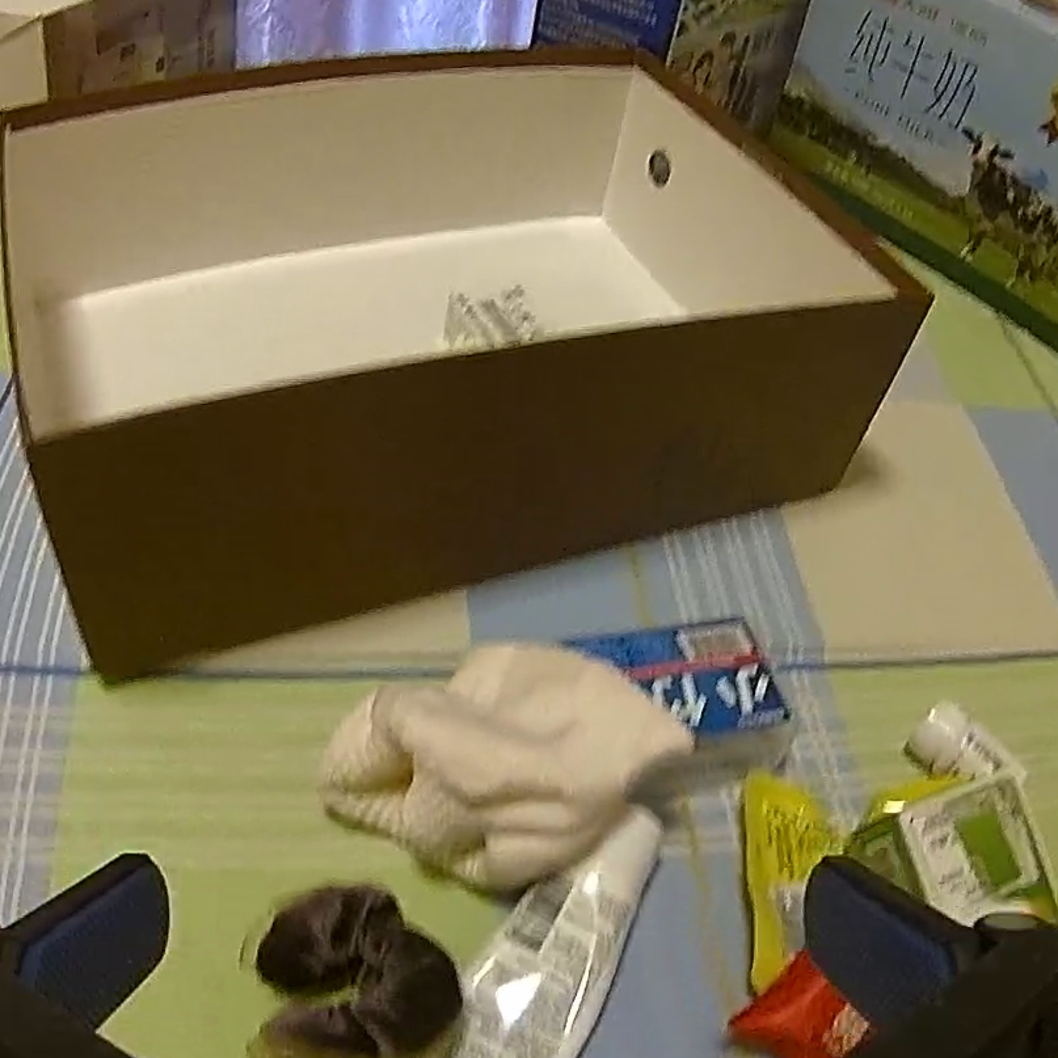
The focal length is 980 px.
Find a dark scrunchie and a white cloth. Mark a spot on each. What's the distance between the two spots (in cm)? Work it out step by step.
Dark scrunchie: at (342, 968), depth ≈ 25.9 cm
White cloth: at (504, 767), depth ≈ 26.8 cm
Offset across the image ≈ 7.2 cm
Depth offset = 26.8 − 25.9 = 0.9 cm
Total distance = √(offset across the image² + depth offset²) = √(7.2² + 0.9²) = 7.3 cm
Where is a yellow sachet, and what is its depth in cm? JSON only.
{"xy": [779, 859], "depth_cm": 31.6}
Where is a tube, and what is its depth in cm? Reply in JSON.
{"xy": [556, 977], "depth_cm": 27.6}
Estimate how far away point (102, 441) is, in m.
0.249
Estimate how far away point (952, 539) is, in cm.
43.8
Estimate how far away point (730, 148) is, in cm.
43.4
